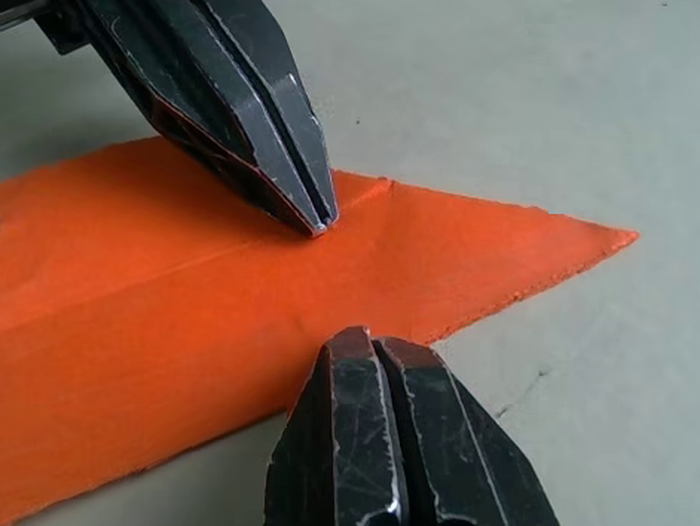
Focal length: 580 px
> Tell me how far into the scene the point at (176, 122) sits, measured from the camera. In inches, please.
4.3 in
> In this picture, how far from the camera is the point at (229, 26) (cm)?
10.9 cm
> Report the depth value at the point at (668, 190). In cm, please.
12.9 cm
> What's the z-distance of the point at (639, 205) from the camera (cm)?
12.7 cm
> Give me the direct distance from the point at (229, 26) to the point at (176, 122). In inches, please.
0.8 in
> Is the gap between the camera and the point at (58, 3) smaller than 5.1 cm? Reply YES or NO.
NO
